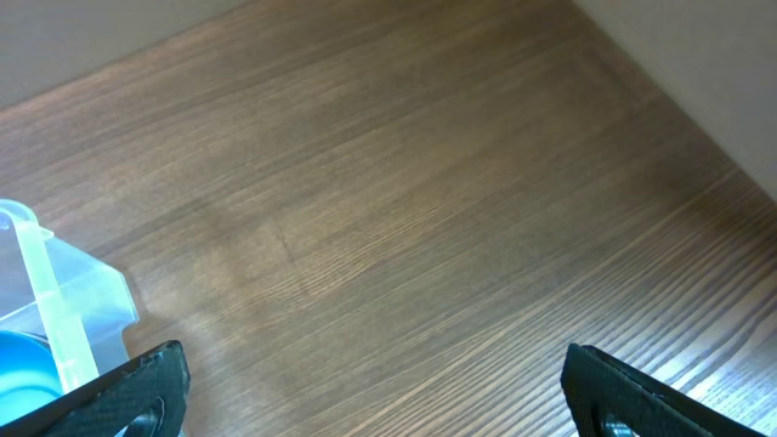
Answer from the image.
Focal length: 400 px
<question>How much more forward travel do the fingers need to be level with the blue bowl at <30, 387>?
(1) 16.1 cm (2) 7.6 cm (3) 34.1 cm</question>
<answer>(1)</answer>
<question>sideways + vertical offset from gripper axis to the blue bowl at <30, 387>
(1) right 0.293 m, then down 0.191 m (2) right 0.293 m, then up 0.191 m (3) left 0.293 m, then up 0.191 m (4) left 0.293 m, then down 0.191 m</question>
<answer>(4)</answer>
